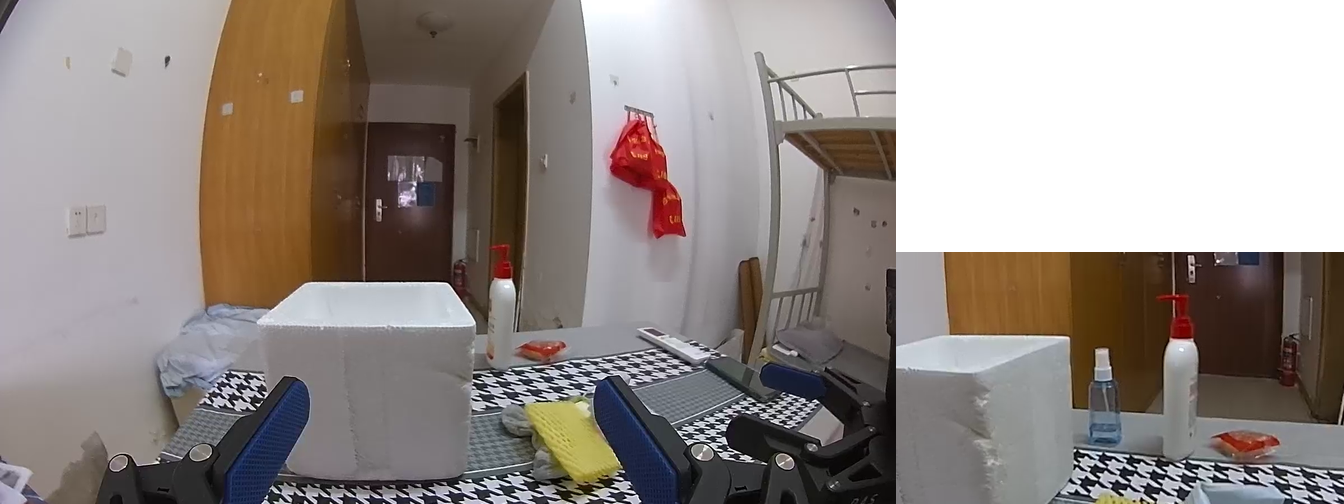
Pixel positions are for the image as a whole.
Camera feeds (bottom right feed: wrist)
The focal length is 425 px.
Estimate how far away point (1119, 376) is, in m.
2.296
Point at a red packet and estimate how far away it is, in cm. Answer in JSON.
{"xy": [1246, 443], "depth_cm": 49.4}
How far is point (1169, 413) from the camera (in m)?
0.497
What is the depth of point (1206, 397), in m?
3.249
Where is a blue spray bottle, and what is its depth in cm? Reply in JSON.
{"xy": [1105, 400], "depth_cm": 55.7}
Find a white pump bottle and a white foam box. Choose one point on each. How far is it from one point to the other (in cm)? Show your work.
White pump bottle: at (1180, 386), depth: about 48.4 cm
White foam box: at (962, 438), depth: about 31.7 cm
Gap across the image: about 21.2 cm
Depth gap = 48.4 - 31.7 = 16.7 cm
Distance = sqrt(gap across the image^2 + depth gap^2) = sqrt(21.2^2 + 16.7^2) = 27.0 cm
